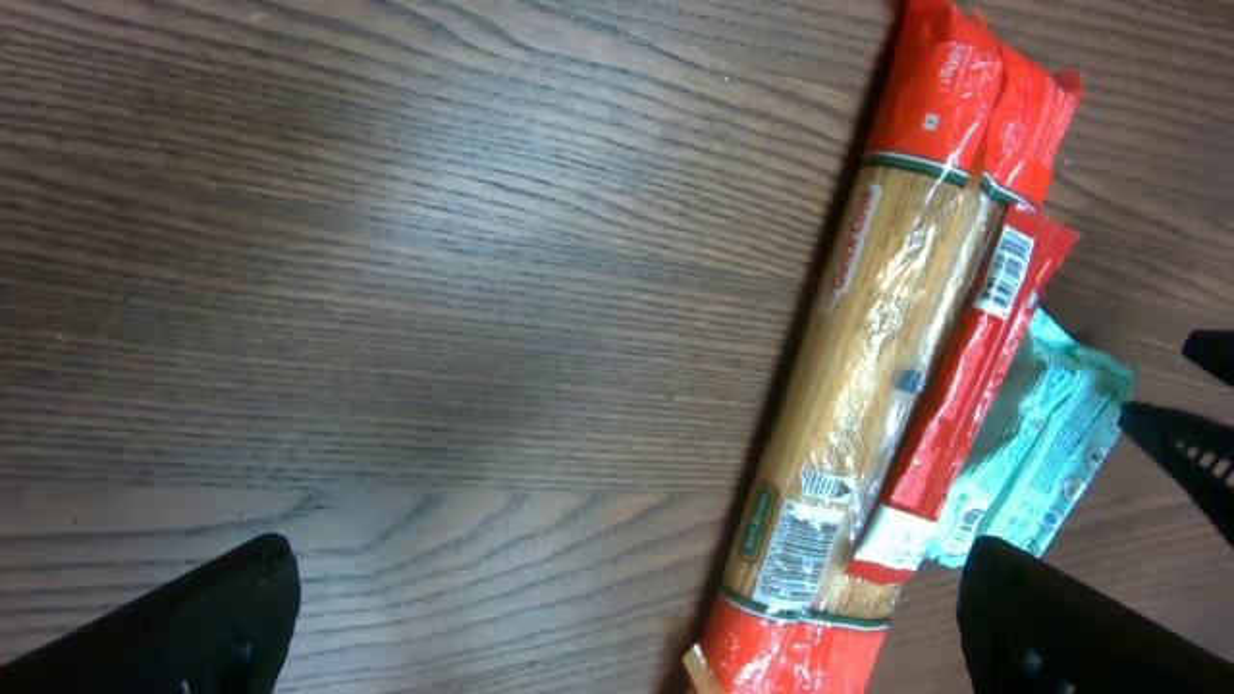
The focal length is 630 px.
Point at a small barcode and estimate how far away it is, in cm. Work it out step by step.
Position in the image: (1009, 266)
Endpoints: (991, 314), (1021, 234)
Apparent span = √((1021 - 991)² + (314 - 234)²) = 85 px
True span ≈ 3.2 cm
Depth = focal length · true span / apparent span = 630 · 3.2 / 85 = 23.7 cm
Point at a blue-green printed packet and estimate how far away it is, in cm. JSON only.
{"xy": [1047, 436], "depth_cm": 29.1}
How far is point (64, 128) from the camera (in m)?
0.159
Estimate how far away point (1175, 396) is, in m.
0.367
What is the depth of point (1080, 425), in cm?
29.5
